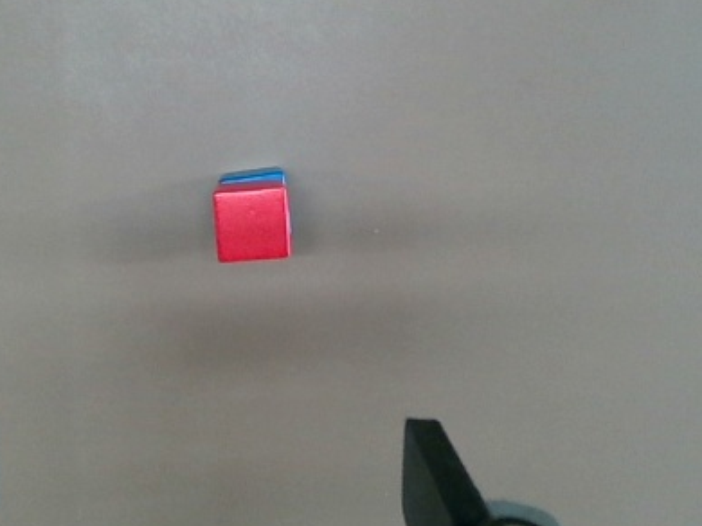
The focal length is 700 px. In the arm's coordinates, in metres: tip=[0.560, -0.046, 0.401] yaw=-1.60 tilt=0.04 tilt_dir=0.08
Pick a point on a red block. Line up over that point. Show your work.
Red block: at (251, 222)
Spot straight below the gripper: (233, 233)
Gap right in the image ≈ 0.012 m
Gap up in the image ≈ 0.007 m
Image right, in the arm's axes = (cos(yaw), sin(yaw)) = (cos(-1.60), sin(-1.60)) = (-0.029, -1.000)
Image up, in the arm's axes = (-sin(yaw), cos(yaw)) = (1.000, -0.029)
Move = gap right × image right + gap up × image up = 0.012 × (-0.029, -1.000) + 0.007 × (1.000, -0.029) = (0.007, -0.012) m
Target = tip + move = (0.560, -0.046) + (0.007, -0.012) = (0.567, -0.058) m
Length of the move = √(0.007² + (-0.012)²) = 0.014 m
Lined up already (within 0.02 m)? 0.014 < 0.02, so yes
